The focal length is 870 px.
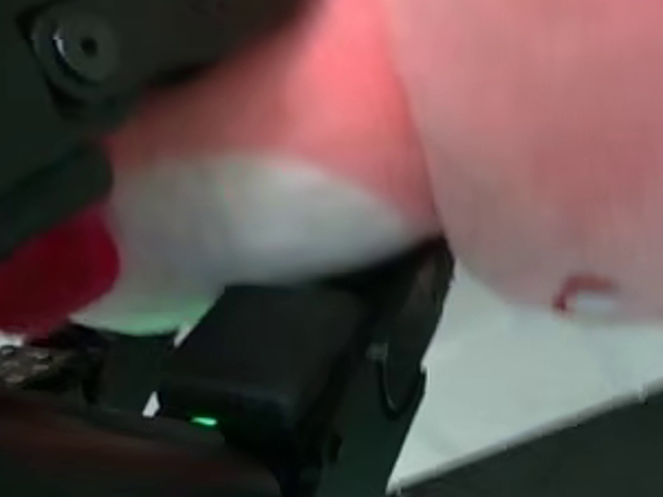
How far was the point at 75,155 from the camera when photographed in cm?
8.9

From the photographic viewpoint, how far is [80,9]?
3.28 inches

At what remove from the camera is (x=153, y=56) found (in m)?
0.091

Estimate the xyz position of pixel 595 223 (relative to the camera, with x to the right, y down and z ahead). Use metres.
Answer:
(0.034, -0.003, 0.113)

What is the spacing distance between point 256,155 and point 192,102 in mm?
10

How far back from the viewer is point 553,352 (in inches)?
14.72

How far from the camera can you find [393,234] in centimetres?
11.6

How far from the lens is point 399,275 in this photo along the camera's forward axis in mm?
120

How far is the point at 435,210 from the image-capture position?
11.9cm

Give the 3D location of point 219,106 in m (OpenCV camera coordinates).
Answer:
(-0.014, -0.017, 0.106)

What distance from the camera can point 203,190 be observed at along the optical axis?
108 mm

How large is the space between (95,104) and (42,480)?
1.55 inches
